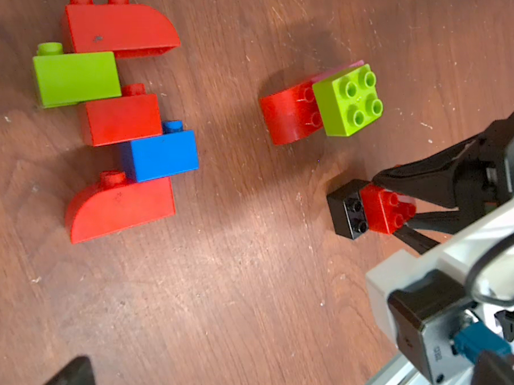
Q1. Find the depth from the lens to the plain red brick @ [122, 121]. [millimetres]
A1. 178 mm

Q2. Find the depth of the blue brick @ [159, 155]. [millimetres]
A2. 187 mm

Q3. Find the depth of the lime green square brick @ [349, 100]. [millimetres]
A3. 222 mm

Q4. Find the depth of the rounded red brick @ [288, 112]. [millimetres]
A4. 248 mm

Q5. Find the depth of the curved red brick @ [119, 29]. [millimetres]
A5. 175 mm

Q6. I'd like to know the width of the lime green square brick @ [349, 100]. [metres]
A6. 0.036 m

